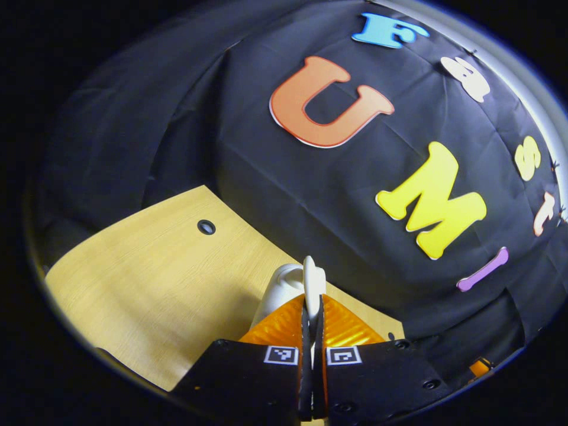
Input: Check: the point at x=360, y=206 nearer than 90 centimeters to camera? Answer yes or no.
Output: yes
Input: Depth-wise, which is further back, the point at x=271, y=330 or the point at x=464, y=189?
Output: the point at x=464, y=189
Input: What depth would a depth sensor at the camera report for the point at x=318, y=175?
Output: 48.4 centimeters
Input: what is distance of the point at x=246, y=245 to the camera
Output: 52.9 centimeters
Input: I need to know which of the point at x=442, y=186 and the point at x=419, y=344 is farther from the camera.
Output: the point at x=419, y=344
